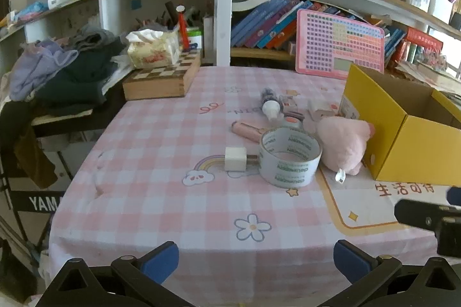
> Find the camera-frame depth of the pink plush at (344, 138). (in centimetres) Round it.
29
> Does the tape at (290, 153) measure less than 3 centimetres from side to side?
No
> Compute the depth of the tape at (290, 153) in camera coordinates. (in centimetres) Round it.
36
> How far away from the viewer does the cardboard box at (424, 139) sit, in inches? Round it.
10
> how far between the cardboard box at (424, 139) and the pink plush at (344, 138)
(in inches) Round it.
5
